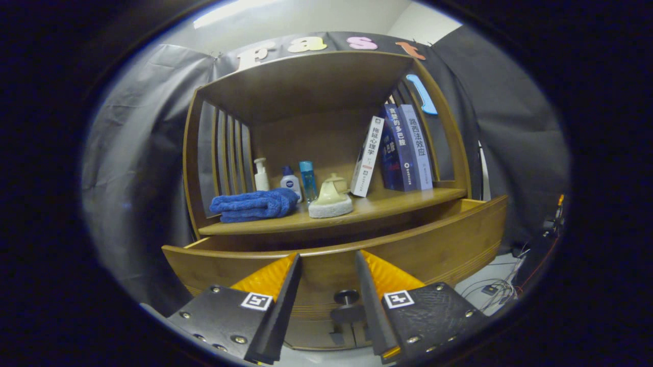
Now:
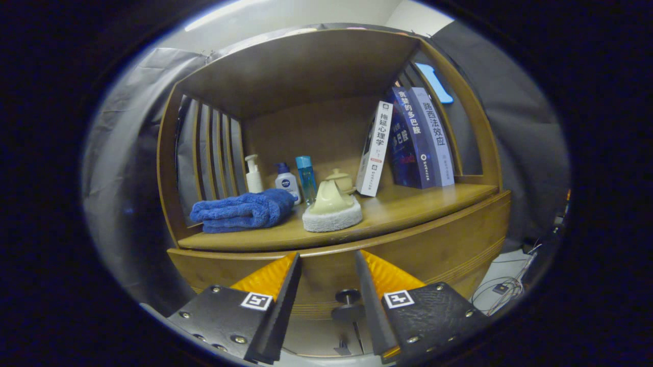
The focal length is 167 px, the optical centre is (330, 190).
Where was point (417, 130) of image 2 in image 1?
[402, 142]
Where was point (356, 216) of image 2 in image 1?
[348, 207]
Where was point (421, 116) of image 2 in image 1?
[407, 130]
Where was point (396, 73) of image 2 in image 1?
[390, 89]
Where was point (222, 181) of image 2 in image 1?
[234, 180]
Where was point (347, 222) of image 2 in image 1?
[341, 211]
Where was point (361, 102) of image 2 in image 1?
[358, 114]
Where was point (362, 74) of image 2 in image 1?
[360, 90]
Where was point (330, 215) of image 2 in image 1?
[329, 206]
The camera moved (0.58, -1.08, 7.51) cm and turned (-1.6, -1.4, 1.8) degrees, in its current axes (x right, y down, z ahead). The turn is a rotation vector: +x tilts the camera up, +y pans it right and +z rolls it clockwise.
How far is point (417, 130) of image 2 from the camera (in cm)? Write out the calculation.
In image 1: (402, 142)
Lens distortion: too large to triangulate
Estimated depth ≈ 28.9 cm
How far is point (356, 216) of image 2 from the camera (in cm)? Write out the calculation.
In image 1: (348, 207)
Lens distortion: small
With the camera's turn undone = (348, 207) rotated by (1.6, 1.4, -1.8) degrees = (353, 202)
Parallax in y = 202 − 216 = -14 px
Pixels from centre = 202 − 190 = 12 px
Depth = (focal length × move down − pixels from centre × move ahead) ÷ parallax = (167 × (-1.08) − 12 × 7.51) ÷ (-14) = (-180.36 − 90.12) ÷ (-14) = -270.48 ÷ (-14) = 19.3 cm
